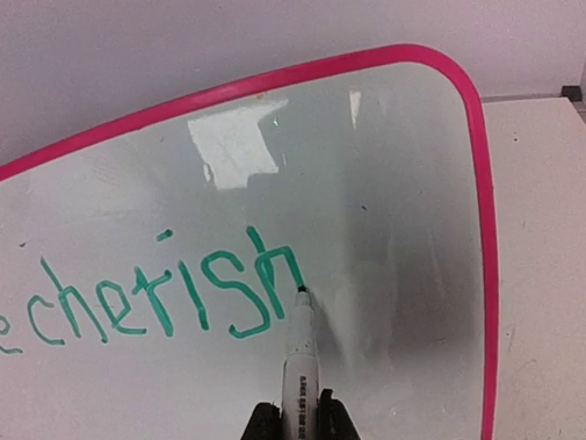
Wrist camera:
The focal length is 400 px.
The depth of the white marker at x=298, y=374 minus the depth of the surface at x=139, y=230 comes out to -44 millimeters.
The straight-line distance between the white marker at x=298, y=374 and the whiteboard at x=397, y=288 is 57 millimeters.
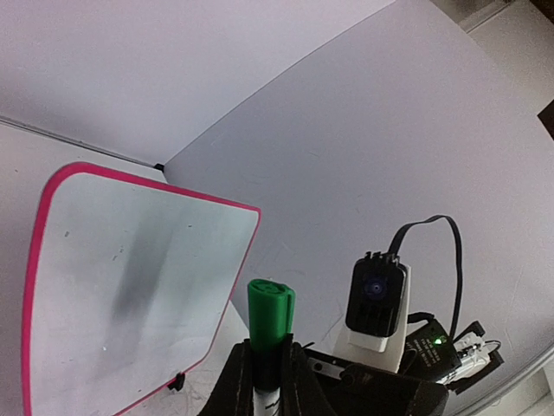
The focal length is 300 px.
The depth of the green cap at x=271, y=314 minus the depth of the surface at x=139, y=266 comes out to -145 millimeters.
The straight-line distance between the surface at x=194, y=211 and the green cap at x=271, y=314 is 211 millimeters.
